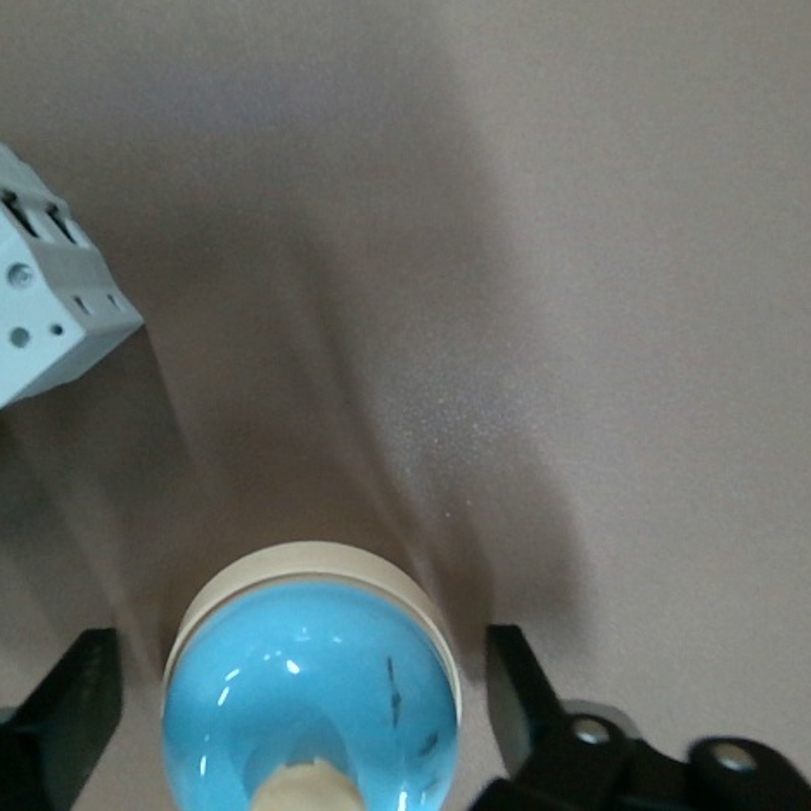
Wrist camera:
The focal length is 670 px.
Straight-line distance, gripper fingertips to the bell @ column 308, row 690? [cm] ~5 centimeters
